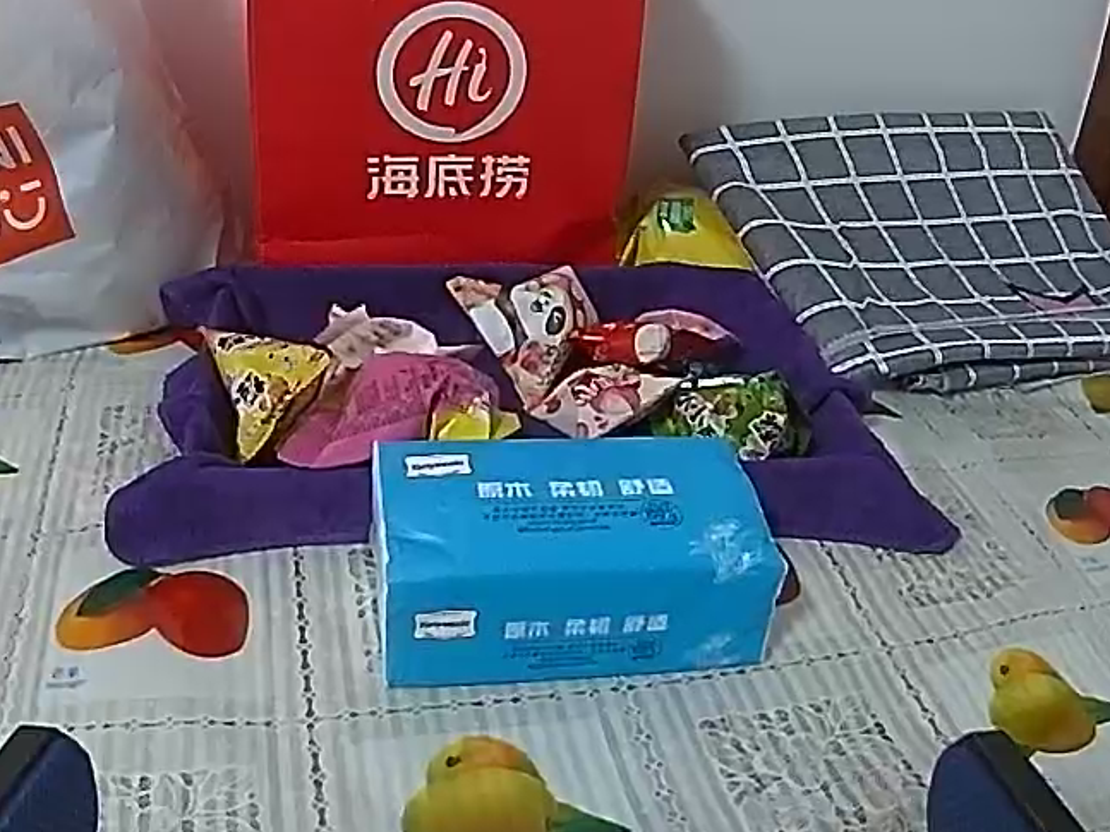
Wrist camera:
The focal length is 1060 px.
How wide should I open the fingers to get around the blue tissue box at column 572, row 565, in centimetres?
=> 9.8 cm
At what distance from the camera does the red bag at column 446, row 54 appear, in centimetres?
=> 56.1 cm
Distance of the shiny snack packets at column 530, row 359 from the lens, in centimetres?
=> 56.9 cm
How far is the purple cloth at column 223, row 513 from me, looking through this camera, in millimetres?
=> 447 mm
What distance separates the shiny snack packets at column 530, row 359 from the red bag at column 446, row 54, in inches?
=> 7.0 in
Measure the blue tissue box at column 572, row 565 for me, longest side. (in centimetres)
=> 15.3 cm
